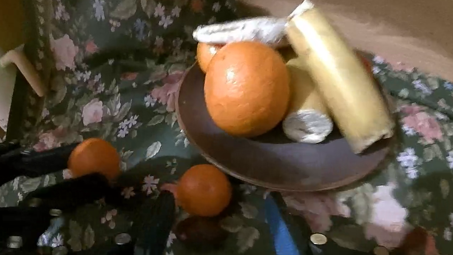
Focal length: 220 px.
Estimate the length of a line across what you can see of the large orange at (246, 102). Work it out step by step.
Real size ~ 6.2 cm
Edges: (246, 41), (246, 136)
Size in the image = 136 - 41 = 95 px
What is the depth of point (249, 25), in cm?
14.8
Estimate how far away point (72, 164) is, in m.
0.122
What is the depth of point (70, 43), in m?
0.225
